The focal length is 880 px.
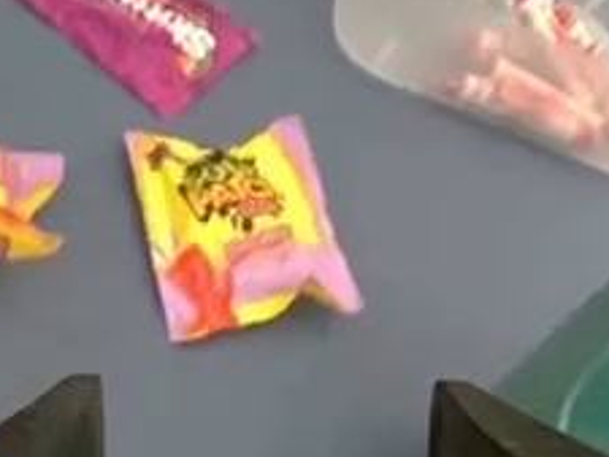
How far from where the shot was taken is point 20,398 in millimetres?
241

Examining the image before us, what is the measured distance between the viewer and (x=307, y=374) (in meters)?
0.296

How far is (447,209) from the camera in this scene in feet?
1.239

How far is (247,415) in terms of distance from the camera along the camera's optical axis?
27.6 cm

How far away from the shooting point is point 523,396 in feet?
0.823

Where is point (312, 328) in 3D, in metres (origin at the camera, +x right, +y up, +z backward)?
(0.002, -0.035, -0.307)

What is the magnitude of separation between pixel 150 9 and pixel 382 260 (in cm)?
13.6

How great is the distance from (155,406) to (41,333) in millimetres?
41

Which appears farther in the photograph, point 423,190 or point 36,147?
point 423,190

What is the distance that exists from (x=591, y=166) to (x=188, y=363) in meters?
0.255

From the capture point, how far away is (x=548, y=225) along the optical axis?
40.5 cm

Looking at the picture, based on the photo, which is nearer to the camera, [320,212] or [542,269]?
[320,212]

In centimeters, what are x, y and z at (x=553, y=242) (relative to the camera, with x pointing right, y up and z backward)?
(10.7, -0.6, -40.1)

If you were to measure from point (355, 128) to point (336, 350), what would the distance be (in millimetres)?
110

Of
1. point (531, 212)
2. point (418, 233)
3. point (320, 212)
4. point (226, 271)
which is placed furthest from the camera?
point (531, 212)

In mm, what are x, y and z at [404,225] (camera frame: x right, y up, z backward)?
(38, 1, -359)

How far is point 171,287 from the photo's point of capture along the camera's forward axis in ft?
0.926

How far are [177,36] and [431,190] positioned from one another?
0.405 feet

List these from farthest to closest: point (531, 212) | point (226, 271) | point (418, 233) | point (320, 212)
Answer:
point (531, 212) → point (418, 233) → point (320, 212) → point (226, 271)

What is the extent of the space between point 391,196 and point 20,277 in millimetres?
162

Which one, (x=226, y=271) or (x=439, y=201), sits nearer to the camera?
(x=226, y=271)

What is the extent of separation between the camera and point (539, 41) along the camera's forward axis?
0.381 m

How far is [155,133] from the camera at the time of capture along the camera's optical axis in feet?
1.051
